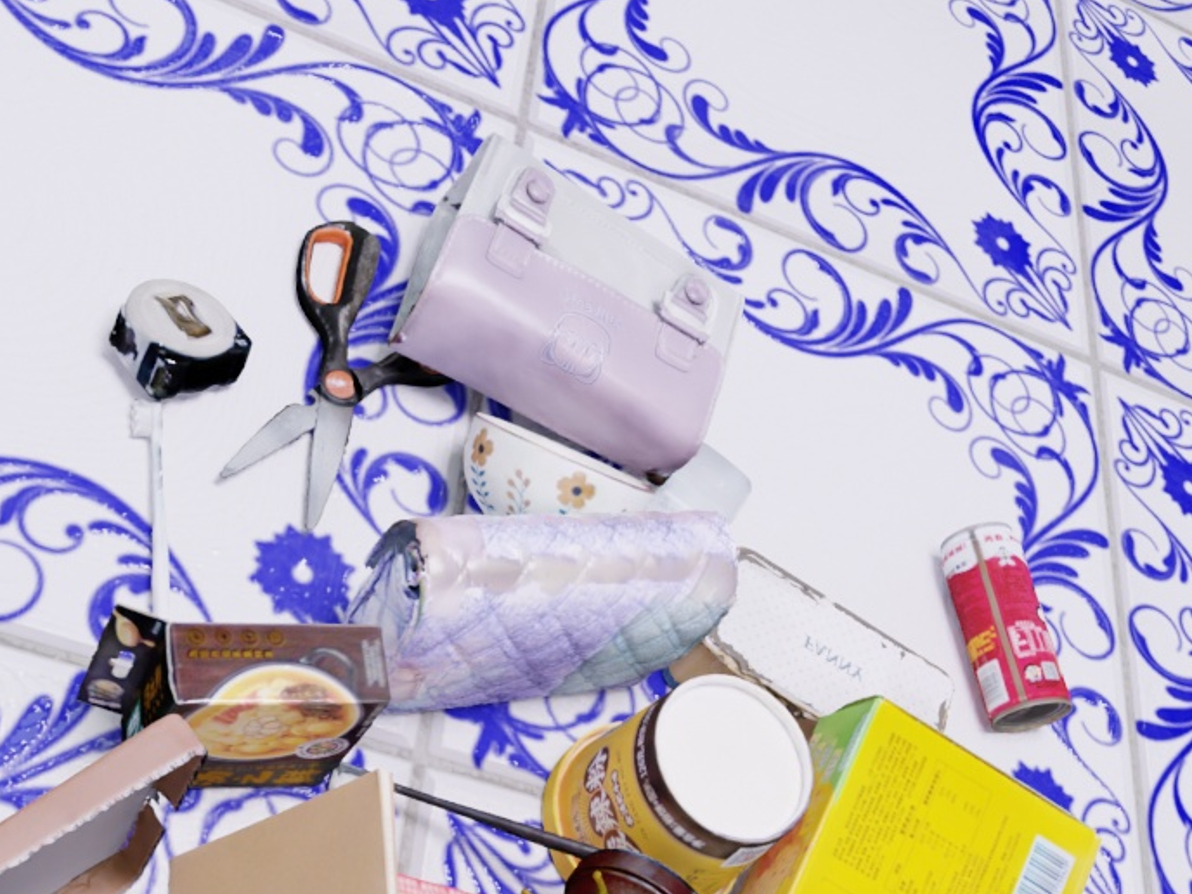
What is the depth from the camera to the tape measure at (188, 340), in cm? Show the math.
Opposite edges: (108, 340), (251, 341)
True size across the view ≈ 8.0 cm
Size in the image = √((251 - 108)² + (341 - 340)²) = 143 px
Focal length ≈ 1590 px
Distance from the camera = focal length × true size / size in the image = 1590 × 8.0 / 143 = 89.0 cm
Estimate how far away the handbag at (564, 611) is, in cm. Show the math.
Opposite edges: (344, 616), (736, 591)
True size across the view ≈ 21.1 cm
Size in the image = √((736 - 344)² + (616 - 591)²) = 393 px
Distance from the camera = focal length × true size / size in the image = 1590 × 21.1 / 393 = 85.4 cm
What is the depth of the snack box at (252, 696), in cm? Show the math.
Opposite edges: (81, 682), (387, 706)
True size across the view ≈ 14.8 cm
Size in the image = √((387 - 81)² + (706 - 682)²) = 307 px
Distance from the camera = focal length × true size / size in the image = 1590 × 14.8 / 307 = 76.7 cm
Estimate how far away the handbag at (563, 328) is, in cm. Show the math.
Opposite edges: (423, 232), (720, 391)
True size across the view ≈ 20.6 cm
Size in the image = √((720 - 423)² + (391 - 232)²) = 337 px
Distance from the camera = focal length × true size / size in the image = 1590 × 20.6 / 337 = 97.2 cm
